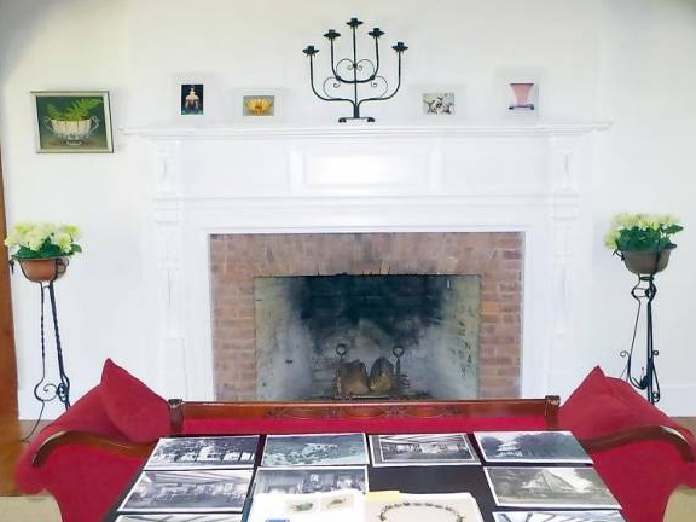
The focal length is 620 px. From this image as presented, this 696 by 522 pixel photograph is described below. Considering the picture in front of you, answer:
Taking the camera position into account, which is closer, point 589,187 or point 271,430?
point 271,430

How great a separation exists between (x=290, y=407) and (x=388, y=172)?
147cm

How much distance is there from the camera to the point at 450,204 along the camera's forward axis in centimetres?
333

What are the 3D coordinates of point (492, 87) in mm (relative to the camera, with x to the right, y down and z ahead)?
(772, -927, 3338)

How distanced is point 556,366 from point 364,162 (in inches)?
60.1

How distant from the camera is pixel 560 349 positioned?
341 cm

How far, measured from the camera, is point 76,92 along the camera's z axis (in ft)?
11.3

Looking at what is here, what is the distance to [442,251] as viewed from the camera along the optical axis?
344cm

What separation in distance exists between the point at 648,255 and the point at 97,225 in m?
2.95

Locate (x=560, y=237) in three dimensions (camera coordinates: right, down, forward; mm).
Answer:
(1130, -126, 3325)

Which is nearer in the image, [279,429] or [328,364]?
[279,429]

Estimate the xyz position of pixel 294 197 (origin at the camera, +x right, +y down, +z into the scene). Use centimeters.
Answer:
(-29, -34, 333)

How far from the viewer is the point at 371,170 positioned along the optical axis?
10.8 ft

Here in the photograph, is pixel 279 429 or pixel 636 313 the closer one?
pixel 279 429

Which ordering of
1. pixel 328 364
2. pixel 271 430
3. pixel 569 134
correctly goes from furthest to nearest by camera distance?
pixel 328 364, pixel 569 134, pixel 271 430

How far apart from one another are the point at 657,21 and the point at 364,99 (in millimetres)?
1651

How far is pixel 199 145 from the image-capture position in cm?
328

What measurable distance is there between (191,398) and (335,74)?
75.6 inches

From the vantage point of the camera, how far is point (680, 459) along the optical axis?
178cm

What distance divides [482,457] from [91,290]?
2.68 meters

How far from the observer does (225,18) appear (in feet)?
10.8

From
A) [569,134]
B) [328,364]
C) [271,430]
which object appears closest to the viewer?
[271,430]

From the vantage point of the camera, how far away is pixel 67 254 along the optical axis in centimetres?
319
